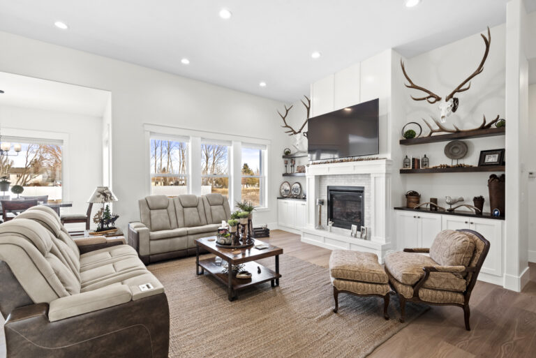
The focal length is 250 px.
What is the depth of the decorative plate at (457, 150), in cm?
371.5
